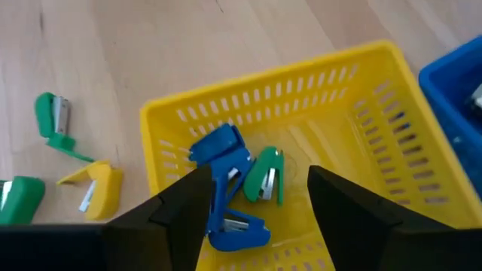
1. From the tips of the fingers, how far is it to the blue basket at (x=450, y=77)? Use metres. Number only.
0.162
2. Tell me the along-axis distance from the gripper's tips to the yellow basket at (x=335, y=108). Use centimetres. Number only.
8.8
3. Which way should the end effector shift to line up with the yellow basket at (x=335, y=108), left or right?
right
